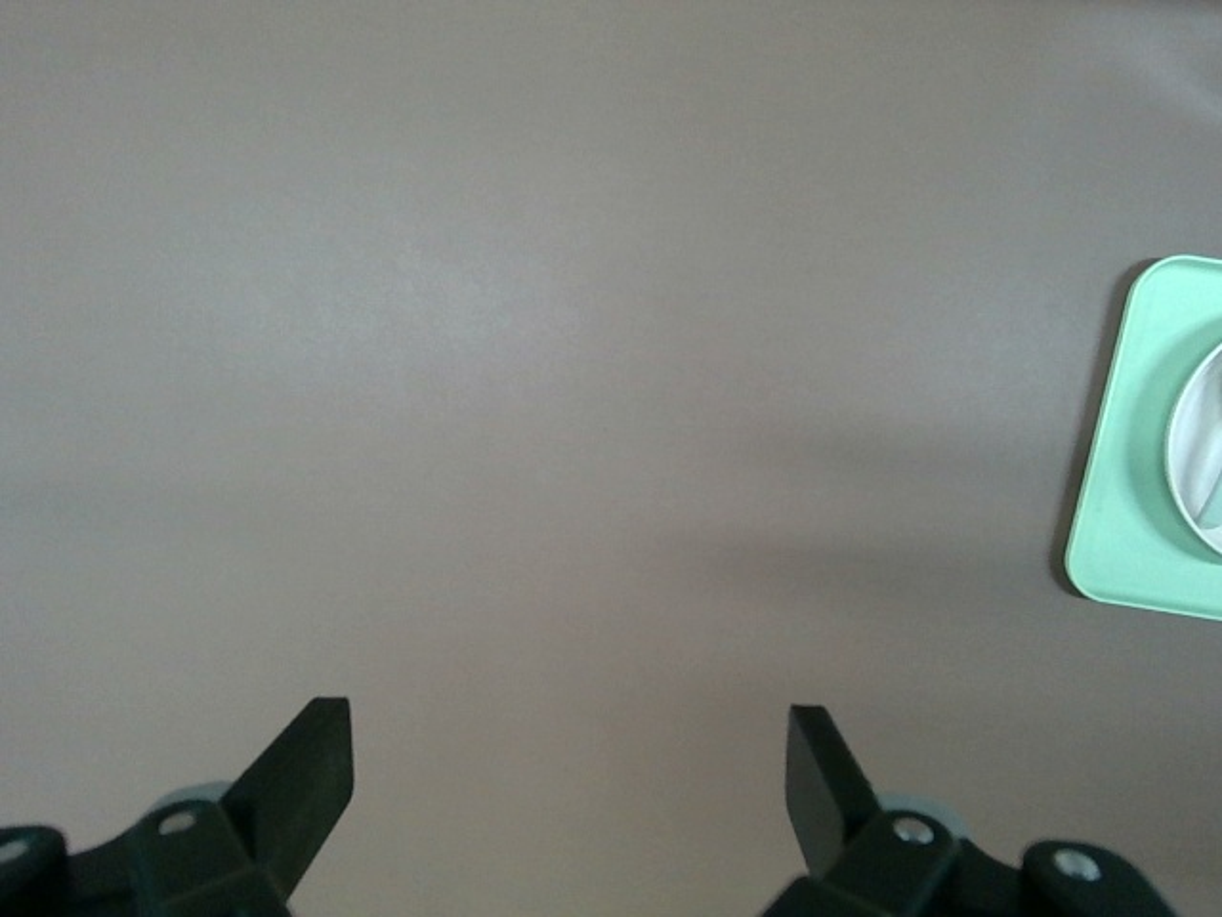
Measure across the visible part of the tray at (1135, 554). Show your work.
Real size ≈ 25.6 cm
Opposite edges: (1143, 274), (1143, 606)
Size in the image = 606 − 274 = 332 px
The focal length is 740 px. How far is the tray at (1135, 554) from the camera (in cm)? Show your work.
Depth = focal length × real size / size in the image = 740 × 25.6 / 332 = 57.1 cm
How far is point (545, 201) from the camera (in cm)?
55.9
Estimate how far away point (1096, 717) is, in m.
0.593
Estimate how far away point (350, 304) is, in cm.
57.3
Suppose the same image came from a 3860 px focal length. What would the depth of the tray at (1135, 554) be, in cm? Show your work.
Depth = focal length × real size / size in the image = 3860 × 25.6 / 332 = 297.6 cm
